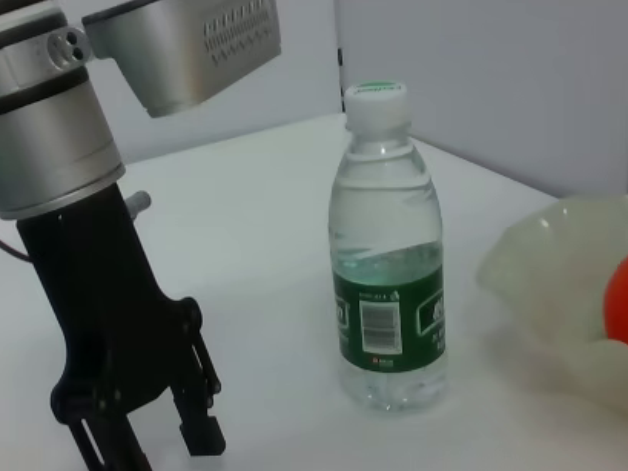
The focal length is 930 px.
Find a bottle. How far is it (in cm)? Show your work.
Pixel: (384, 212)
Edges: (380, 81), (391, 409)
Size in the image = sqrt((391 - 380)**2 + (409 - 81)**2) = 328 px
Physical size ~ 17.9 cm
Distance from the camera = focal length * physical size / size in the image = 930 * 17.9 / 328 = 50.8 cm
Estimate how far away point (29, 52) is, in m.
0.349
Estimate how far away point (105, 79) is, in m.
0.922
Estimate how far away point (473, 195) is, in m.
0.780
